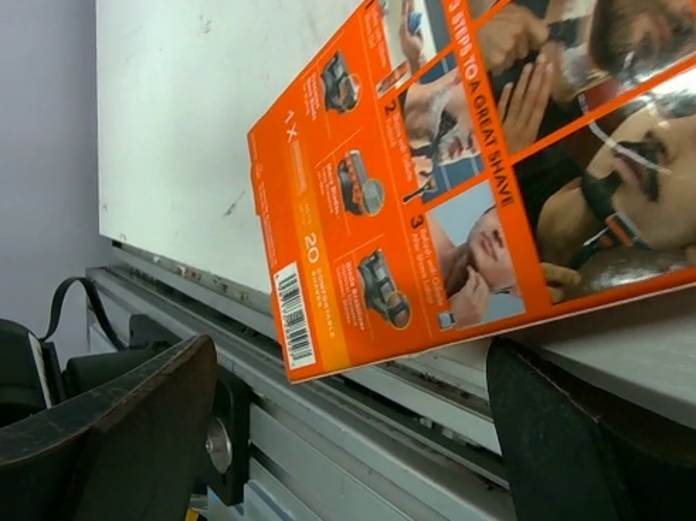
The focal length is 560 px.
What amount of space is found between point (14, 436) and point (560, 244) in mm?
100

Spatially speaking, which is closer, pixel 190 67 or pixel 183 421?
pixel 183 421

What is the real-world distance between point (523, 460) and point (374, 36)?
0.113 meters

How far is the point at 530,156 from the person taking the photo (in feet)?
0.372

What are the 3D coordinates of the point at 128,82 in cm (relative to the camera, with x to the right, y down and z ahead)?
(-17.9, -14.5, 45.6)

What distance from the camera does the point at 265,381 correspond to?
10.84 inches

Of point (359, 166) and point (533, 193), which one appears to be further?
point (359, 166)

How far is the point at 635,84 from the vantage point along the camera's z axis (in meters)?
0.096

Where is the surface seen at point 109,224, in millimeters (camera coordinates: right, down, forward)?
(-224, -34, 527)

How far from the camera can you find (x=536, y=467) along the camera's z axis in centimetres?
10.7

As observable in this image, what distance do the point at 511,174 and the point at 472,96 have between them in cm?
2.1

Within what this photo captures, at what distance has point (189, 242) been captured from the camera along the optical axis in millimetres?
352

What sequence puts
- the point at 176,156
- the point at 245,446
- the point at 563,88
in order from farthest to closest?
the point at 176,156 > the point at 245,446 > the point at 563,88

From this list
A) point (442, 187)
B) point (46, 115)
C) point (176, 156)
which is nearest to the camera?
point (442, 187)

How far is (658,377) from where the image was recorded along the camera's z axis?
0.119 metres

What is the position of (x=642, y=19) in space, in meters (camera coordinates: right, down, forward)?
(0.050, -0.041, 0.095)

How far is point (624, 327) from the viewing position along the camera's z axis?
12.5 cm

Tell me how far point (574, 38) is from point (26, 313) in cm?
60.5

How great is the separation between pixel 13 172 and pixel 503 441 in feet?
1.873

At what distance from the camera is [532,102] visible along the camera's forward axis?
0.370ft

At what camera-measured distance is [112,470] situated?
8.8cm

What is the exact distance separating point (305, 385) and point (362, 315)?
0.112m

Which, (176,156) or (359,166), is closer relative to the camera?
(359,166)
